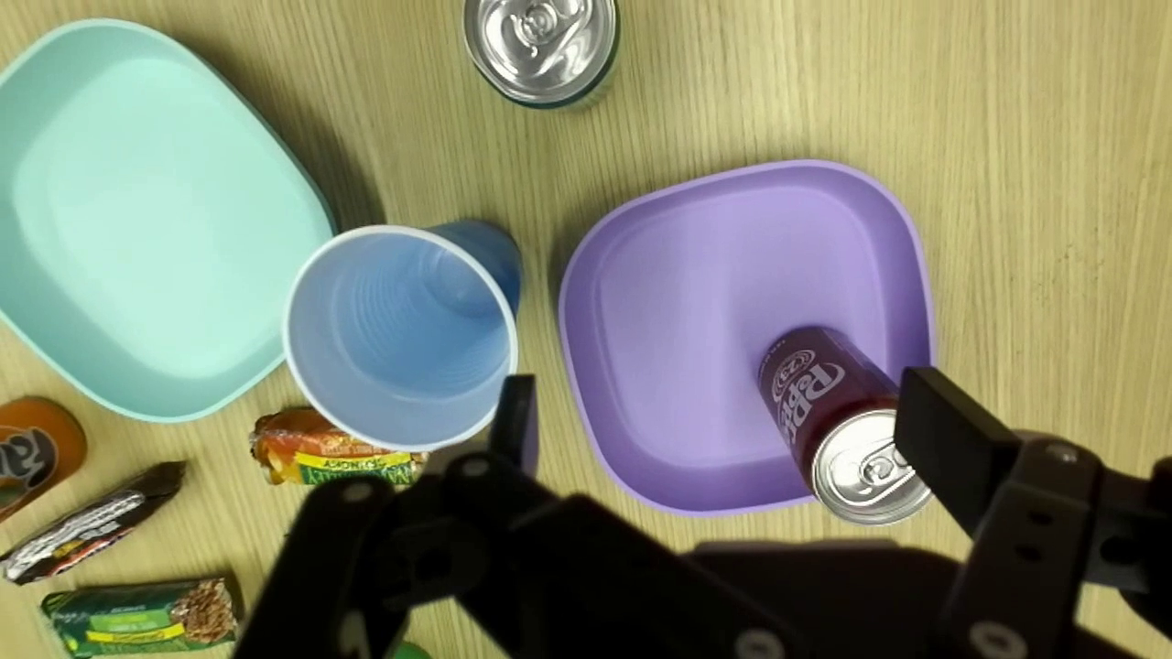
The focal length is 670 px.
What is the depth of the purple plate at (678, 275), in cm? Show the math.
Real span ≈ 19.0 cm
Edges: (569, 379), (932, 301)
Span in the image = √((932 - 569)² + (379 - 301)²) = 371 px
Distance = focal length · real span / span in the image = 670 · 19.0 / 371 = 34.3 cm
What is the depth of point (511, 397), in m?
0.143
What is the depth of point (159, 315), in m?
0.384
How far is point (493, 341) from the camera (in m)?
0.322
